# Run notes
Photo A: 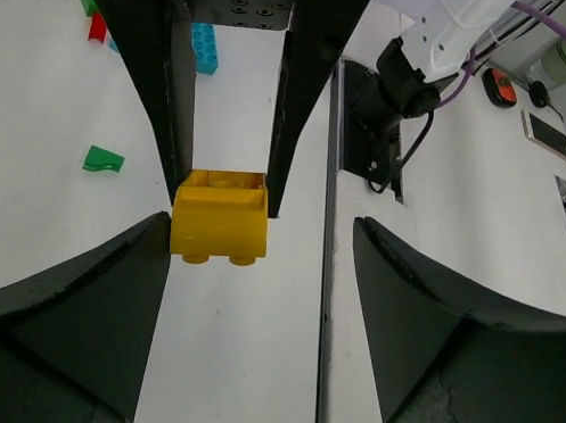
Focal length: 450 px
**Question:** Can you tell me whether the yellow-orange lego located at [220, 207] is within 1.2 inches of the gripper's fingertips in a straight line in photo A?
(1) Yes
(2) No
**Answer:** 1

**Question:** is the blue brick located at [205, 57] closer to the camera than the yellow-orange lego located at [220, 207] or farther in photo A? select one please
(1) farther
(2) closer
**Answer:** 1

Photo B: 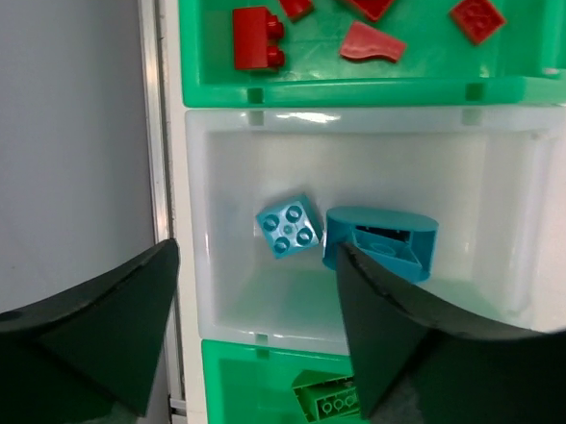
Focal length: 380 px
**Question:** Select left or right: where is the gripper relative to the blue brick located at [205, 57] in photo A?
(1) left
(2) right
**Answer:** 2

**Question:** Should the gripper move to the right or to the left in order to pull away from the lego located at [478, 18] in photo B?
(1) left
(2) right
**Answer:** 1

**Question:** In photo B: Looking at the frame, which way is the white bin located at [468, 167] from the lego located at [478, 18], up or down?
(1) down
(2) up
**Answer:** 1

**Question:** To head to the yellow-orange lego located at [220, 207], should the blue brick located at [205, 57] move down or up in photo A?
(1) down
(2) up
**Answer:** 1

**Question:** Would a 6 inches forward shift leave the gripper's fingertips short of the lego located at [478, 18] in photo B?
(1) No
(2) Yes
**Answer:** 1

